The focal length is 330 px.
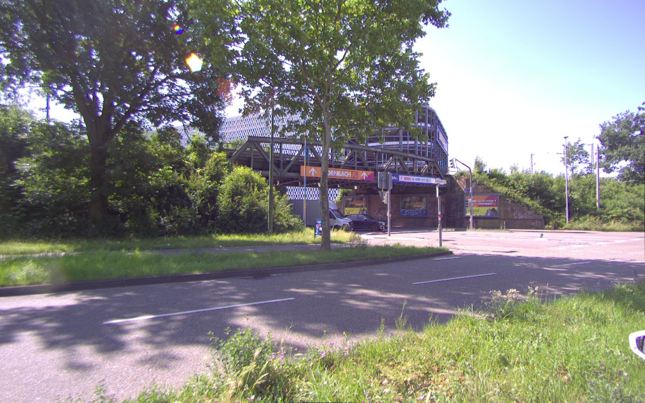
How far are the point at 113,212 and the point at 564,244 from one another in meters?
24.8

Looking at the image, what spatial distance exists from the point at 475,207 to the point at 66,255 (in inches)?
1613

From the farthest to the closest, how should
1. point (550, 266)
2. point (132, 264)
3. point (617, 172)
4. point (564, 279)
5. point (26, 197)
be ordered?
point (617, 172)
point (26, 197)
point (550, 266)
point (132, 264)
point (564, 279)

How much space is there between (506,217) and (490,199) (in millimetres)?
2572

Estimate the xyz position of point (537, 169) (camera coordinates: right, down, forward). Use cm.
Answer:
(3157, -497, 4922)

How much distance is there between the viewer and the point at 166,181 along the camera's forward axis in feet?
63.3

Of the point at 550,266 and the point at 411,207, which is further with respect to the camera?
the point at 411,207

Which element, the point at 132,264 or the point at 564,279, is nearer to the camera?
the point at 564,279

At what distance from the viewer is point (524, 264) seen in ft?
33.8

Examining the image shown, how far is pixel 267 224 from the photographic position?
67.0 ft

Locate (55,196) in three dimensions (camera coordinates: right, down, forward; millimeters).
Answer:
(-12583, -336, 15424)

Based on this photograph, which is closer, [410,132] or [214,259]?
[214,259]

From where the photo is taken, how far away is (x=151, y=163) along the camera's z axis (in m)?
17.8

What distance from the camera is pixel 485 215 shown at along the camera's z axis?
40628mm

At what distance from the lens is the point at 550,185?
4012 centimetres

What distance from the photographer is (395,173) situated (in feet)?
127

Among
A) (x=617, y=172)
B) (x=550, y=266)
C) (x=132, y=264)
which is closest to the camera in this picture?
(x=132, y=264)

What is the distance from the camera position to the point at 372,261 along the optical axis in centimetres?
1112

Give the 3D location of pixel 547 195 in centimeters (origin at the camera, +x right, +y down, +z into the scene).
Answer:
(2729, -103, 4053)

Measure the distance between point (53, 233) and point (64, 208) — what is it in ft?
5.89

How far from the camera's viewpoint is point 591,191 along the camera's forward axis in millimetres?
47324

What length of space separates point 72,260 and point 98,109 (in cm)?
1142

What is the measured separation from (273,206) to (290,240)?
25.6 ft
